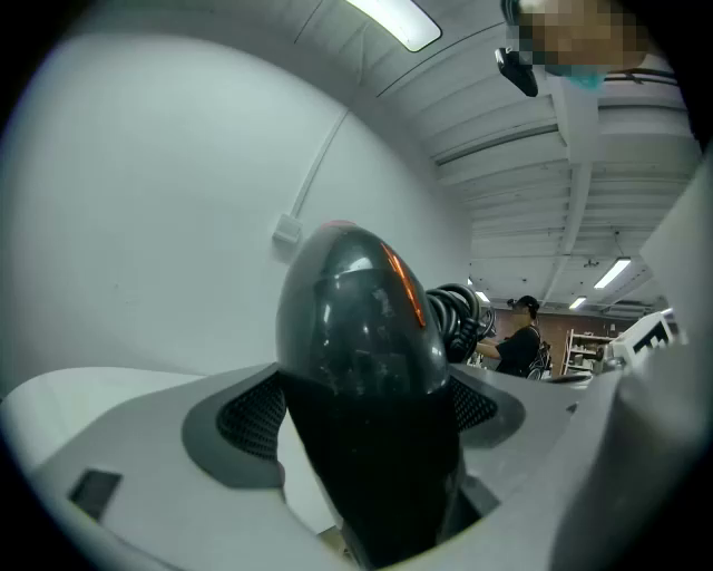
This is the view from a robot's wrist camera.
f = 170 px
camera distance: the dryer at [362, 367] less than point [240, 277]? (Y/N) Y
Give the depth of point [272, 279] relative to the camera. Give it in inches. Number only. 22.5
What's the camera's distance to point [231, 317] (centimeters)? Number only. 48.4
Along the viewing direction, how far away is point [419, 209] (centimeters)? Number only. 116.4
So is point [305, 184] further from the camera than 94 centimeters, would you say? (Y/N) N
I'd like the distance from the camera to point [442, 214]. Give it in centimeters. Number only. 143.4
